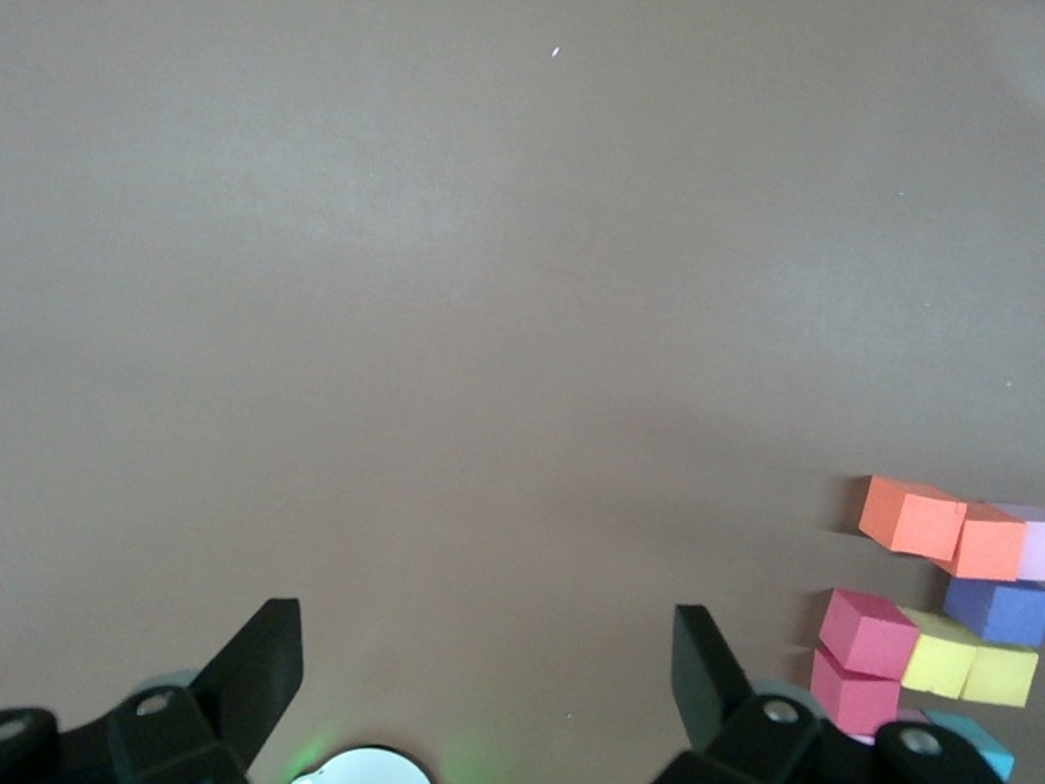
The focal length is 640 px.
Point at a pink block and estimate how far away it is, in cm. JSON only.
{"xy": [866, 632], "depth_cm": 62.0}
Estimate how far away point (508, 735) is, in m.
0.71
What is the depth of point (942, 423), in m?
0.65
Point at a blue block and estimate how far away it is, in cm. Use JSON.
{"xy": [1000, 611], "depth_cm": 61.7}
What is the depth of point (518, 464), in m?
0.66
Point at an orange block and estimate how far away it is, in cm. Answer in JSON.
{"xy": [911, 518], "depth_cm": 59.8}
